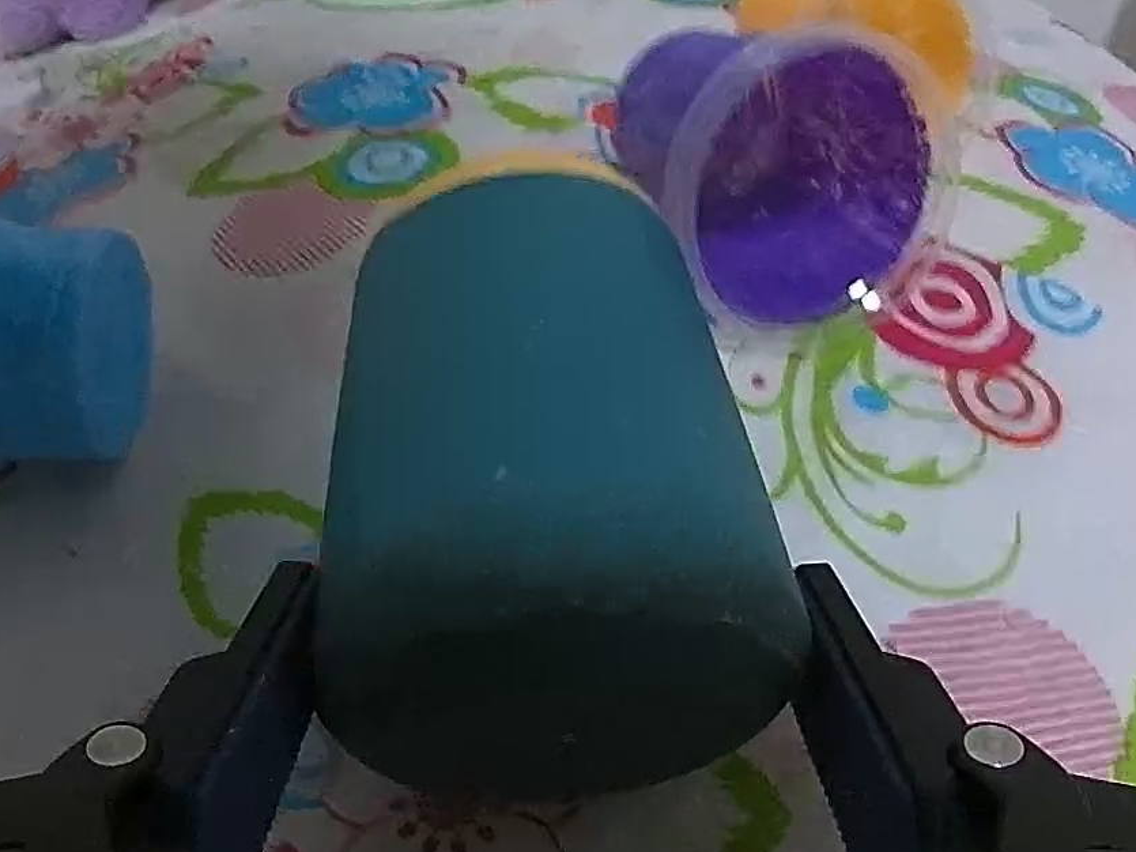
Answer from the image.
**Find the purple cup at <795, 183> in the image. Is the dark teal cup at <550, 466> to the right or left of it?**
left

**Tell me whether the purple cup at <795, 183> needs to go down or up in the image to reach the orange cup at <875, 6>.**
up

**Hey, in this wrist-cam shot, is the purple cup at <795, 183> down or up from the dark teal cup at <550, 466>?**
up

**Taking the orange cup at <875, 6> as the reference, is the dark teal cup at <550, 466> closer or farther from the camera's point of view?**
closer

**To end up at the orange cup at <875, 6>, should the dark teal cup at <550, 466> be nudged left or right?**
right

**Estimate the width of the dark teal cup at <550, 466>: is it below 10 cm? (yes/no)**
Yes

